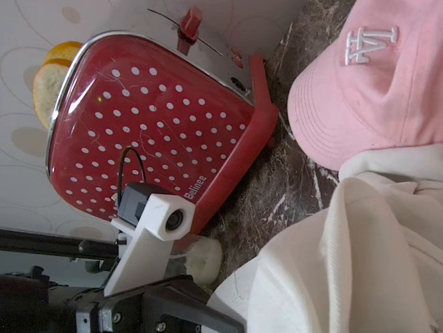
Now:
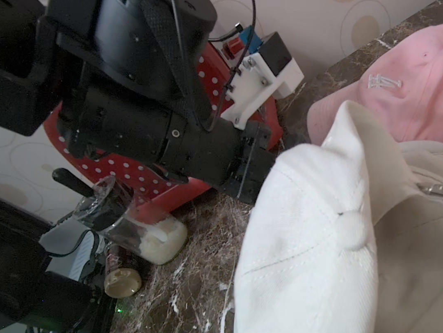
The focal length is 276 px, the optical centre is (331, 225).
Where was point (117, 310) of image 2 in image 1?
hidden
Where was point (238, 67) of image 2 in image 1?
moved
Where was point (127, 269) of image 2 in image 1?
hidden
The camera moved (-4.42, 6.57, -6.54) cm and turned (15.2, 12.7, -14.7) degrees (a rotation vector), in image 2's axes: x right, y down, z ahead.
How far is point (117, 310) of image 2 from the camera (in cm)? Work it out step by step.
Match in image 1: hidden, so can't triangulate
Depth: about 37.7 cm
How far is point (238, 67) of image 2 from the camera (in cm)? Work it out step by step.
Match in image 1: it moved, so can't triangulate
Depth: about 25.1 cm
